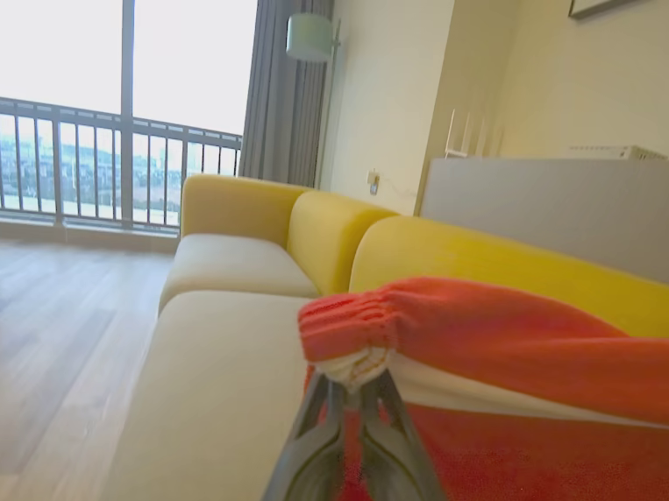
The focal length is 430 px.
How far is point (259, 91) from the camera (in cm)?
279.3
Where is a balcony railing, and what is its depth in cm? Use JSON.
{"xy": [43, 163], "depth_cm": 266.2}
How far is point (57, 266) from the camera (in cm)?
230.5
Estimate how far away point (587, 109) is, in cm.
120.8
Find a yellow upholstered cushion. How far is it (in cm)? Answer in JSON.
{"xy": [409, 248], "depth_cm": 106.4}
